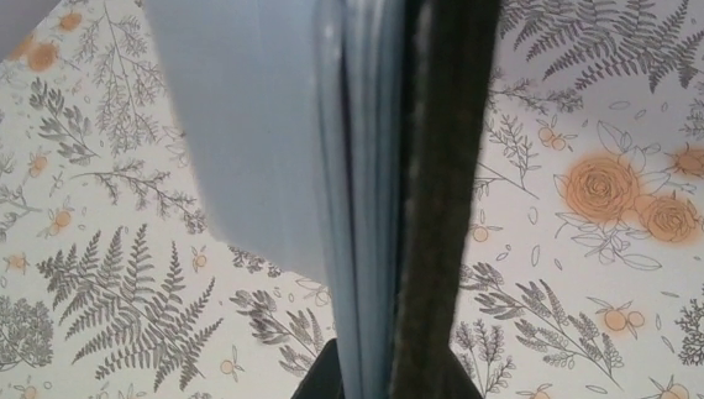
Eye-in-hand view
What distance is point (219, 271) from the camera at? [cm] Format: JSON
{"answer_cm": 36}
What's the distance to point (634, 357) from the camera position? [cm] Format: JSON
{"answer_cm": 28}
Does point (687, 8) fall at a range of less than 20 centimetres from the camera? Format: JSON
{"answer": false}
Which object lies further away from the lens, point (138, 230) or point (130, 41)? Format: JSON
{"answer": "point (130, 41)"}
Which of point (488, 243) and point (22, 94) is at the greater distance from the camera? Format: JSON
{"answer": "point (22, 94)"}
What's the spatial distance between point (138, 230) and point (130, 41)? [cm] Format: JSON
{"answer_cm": 17}
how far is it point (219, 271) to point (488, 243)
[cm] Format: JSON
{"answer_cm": 18}
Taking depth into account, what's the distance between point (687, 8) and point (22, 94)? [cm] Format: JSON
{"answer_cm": 52}
